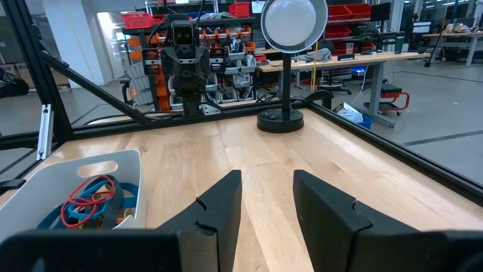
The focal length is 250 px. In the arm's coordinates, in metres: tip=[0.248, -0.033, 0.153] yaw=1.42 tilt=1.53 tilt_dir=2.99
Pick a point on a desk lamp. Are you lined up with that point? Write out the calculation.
Desk lamp: pixel (294, 18)
Where the gripper would land, going straight down: below the picture
Gap right in the picture ~ 0.091 m
Gap up in the picture ~ 0.410 m
Picture right, in the arm's axes = (cos(yaw), sin(yaw)) = (cos(1.42), sin(1.42)) = (0.150, 0.989)
Picture up, in the arm's axes = (-sin(yaw), cos(yaw)) = (-0.989, 0.150)
Move = gap right * picture right + gap up * picture up = 0.091 * (0.150, 0.989) + 0.410 * (-0.989, 0.150) = (-0.392, 0.151) m
New position = tip + move = (0.248, -0.033) + (-0.392, 0.151) = (-0.144, 0.118) m
Length of the move = sqrt((-0.392)**2 + 0.151**2) = 0.420 m
Lined up (within 0.02 m)? 0.420 >= 0.02, so no
